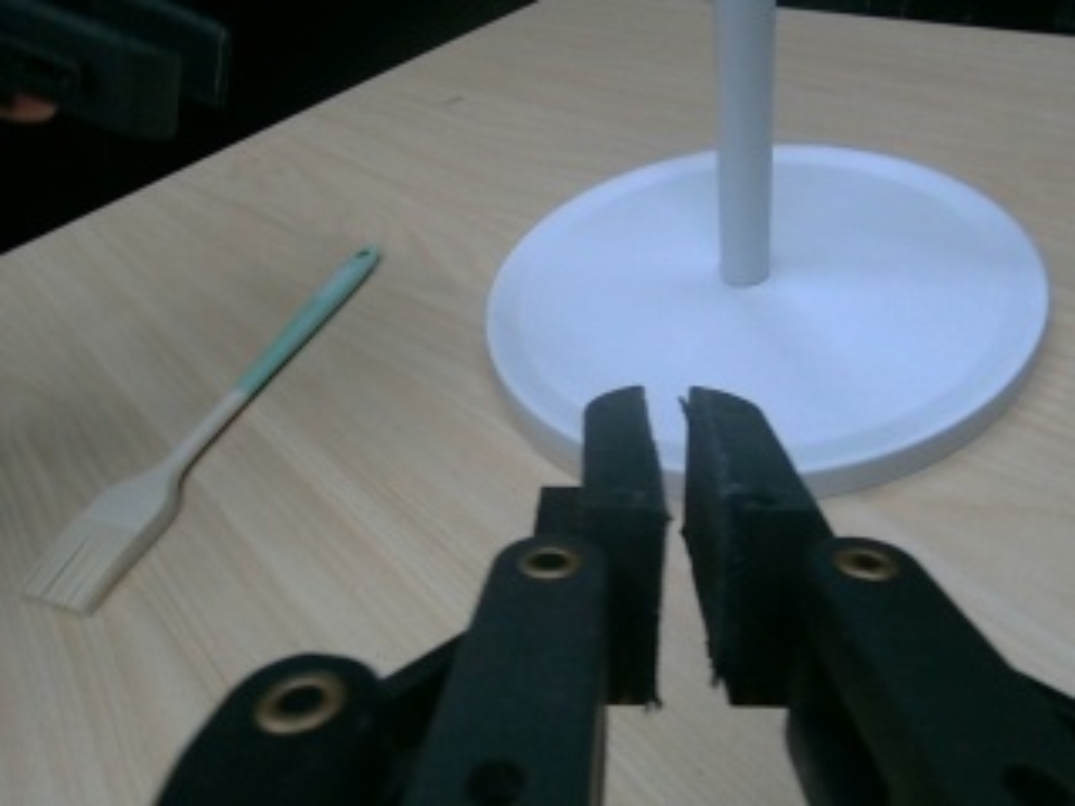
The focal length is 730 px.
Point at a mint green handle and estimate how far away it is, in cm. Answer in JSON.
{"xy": [351, 277], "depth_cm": 34.4}
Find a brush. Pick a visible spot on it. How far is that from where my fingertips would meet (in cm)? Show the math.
Where the fingertips would meet: pixel (661, 444), depth ≈ 11.2 cm
Brush: pixel (112, 532), depth ≈ 24.9 cm
Forward = object depth - fingertip depth = 24.9 - 11.2 = 13.7 cm
Right of the fingertips ≈ -17.8 cm
Down from the fingertips ≈ 3.8 cm
Total distance = √(forward² + right² + down²) = √(13.7² + (-17.8)² + 3.8²) = 22.8 cm
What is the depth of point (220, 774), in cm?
5.0
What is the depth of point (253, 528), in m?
0.25
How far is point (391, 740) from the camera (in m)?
0.06
